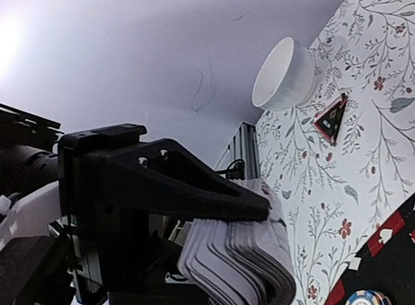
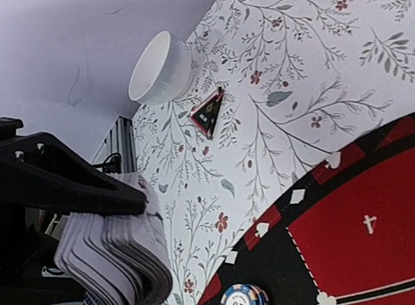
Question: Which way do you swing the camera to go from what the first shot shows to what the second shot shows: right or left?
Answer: right

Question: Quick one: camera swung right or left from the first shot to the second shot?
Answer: right

